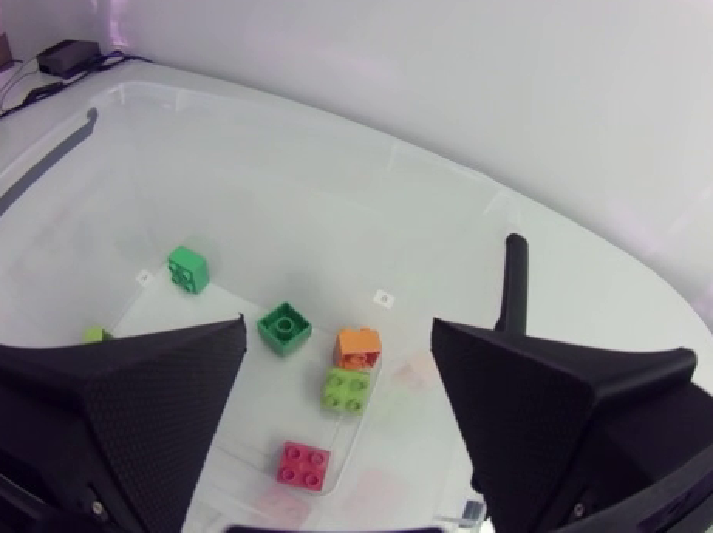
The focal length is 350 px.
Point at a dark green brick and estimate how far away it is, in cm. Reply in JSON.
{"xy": [283, 328], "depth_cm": 27.6}
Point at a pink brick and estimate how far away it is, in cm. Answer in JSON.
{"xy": [303, 464], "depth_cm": 20.0}
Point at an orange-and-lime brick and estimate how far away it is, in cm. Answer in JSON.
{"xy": [356, 362], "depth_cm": 25.8}
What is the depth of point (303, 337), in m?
0.273
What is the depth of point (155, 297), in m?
0.292
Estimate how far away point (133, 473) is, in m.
0.046
